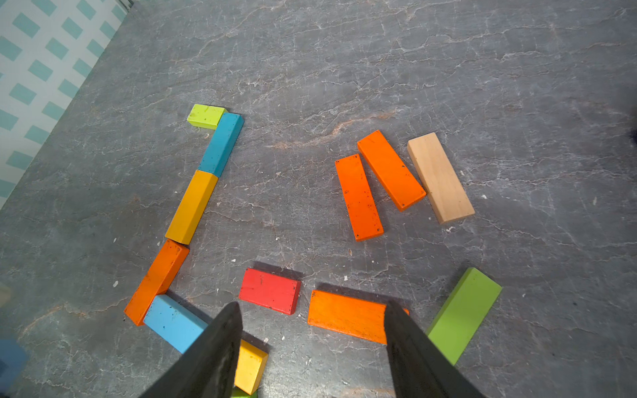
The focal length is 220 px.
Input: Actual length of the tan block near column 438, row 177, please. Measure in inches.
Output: Best guess, 3.5 in.
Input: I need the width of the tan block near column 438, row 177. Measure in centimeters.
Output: 3.3 cm, roughly.
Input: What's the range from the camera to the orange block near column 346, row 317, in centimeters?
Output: The camera is 20.7 cm from the orange block near column 346, row 317.
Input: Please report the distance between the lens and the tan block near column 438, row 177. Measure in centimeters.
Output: That's 23.0 cm.
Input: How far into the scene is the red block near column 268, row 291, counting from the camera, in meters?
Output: The camera is 0.231 m from the red block near column 268, row 291.
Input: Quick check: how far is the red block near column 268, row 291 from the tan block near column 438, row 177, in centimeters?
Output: roughly 20.7 cm
